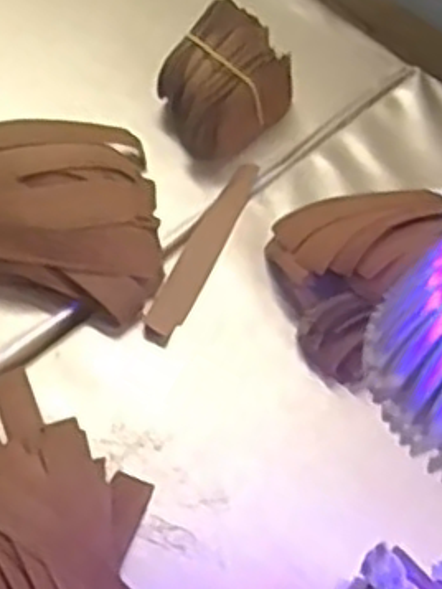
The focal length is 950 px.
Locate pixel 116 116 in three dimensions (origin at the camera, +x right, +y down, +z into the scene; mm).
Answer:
(-63, -107, 560)

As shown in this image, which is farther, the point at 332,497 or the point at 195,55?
the point at 195,55

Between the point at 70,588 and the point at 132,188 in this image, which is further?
the point at 132,188

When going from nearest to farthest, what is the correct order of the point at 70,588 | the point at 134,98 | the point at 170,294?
the point at 70,588 → the point at 170,294 → the point at 134,98

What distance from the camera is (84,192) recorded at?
1.600ft

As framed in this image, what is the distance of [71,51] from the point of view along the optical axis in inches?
22.79

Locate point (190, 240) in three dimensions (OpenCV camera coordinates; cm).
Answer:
(-1.7, -3.0, 51.4)

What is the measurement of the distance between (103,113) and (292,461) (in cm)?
23.9

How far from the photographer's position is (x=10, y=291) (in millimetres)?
497

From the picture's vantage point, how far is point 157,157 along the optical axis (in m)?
0.55

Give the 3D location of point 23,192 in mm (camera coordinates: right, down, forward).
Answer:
(-102, -53, 481)

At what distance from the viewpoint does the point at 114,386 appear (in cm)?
46.5

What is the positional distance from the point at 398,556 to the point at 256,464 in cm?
12.7

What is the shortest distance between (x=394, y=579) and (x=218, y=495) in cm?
13.1

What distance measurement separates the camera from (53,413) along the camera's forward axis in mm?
451

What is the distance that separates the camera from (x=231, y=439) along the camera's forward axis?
0.46m

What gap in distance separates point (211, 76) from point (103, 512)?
242mm

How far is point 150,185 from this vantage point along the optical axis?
53.0 cm

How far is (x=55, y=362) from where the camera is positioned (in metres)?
0.47

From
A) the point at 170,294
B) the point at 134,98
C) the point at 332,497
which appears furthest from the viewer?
the point at 134,98

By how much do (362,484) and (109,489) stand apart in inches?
4.67

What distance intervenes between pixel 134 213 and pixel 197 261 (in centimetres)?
4.2

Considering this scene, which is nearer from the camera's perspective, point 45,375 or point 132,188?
point 45,375
